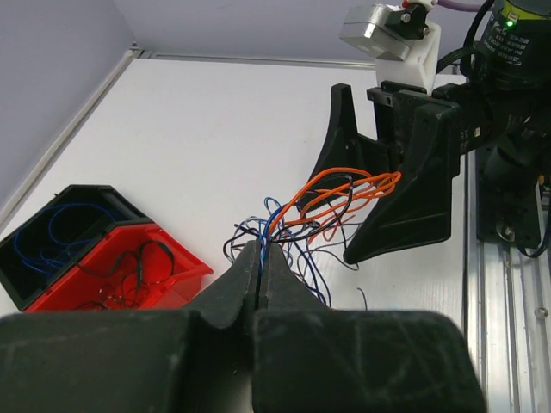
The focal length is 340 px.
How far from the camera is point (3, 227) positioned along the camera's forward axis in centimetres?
56.3

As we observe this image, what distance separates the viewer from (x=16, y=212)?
1.897ft

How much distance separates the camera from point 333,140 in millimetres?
304

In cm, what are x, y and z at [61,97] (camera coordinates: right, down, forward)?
(-43.0, -22.6, 66.2)

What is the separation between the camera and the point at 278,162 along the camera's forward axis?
21.52 inches

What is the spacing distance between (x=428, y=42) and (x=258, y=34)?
1.843 feet

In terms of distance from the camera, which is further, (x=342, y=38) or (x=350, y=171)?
(x=350, y=171)

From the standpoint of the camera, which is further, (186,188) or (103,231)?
(186,188)

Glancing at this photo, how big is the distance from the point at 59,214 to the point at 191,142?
23.7 centimetres

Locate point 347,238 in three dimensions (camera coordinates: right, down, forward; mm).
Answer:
(94, 37, 459)

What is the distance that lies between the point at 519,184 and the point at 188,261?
0.433m

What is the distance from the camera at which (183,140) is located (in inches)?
23.79

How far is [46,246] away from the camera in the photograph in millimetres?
467

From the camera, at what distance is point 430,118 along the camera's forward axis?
0.207m

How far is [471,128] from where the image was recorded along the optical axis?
0.848ft

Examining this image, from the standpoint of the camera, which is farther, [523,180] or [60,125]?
[60,125]

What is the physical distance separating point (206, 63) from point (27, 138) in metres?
0.373

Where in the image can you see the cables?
[331,194]
